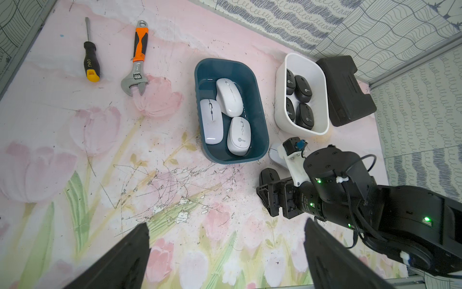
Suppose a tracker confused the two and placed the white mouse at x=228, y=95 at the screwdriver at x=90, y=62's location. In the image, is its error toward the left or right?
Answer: left
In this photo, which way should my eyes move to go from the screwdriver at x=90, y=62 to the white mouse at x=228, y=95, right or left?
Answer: right
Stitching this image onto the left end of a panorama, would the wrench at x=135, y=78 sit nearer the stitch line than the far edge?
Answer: no
